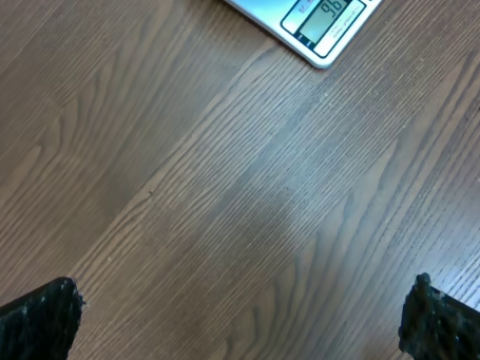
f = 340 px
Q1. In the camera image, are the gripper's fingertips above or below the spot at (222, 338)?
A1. above

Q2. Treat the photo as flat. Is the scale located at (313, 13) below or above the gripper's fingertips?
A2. above

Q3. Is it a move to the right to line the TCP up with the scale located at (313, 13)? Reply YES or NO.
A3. YES

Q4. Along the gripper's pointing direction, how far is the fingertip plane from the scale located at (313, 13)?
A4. 292 mm

